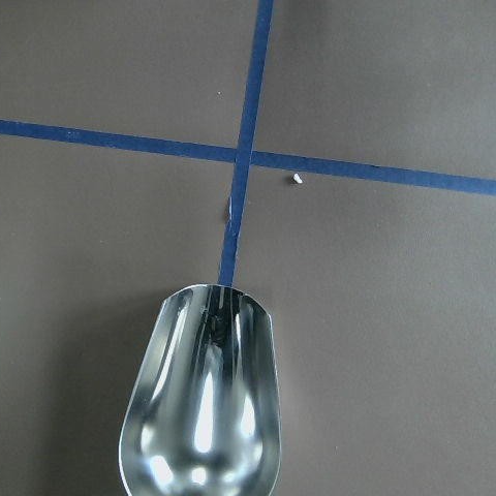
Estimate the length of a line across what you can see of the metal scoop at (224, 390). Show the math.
Actual size ~ 9.2 cm
Edge pixels: (133, 390), (277, 390)
Size in the image = 277 - 133 = 144 px
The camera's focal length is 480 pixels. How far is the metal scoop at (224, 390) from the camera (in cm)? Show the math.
Depth = focal length * actual size / size in the image = 480 * 9.2 / 144 = 30.7 cm
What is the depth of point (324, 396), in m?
0.323
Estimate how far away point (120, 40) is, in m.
0.336
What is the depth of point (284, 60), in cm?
32.7
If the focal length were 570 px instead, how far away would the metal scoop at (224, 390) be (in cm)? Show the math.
Depth = focal length * actual size / size in the image = 570 * 9.2 / 144 = 36.4 cm
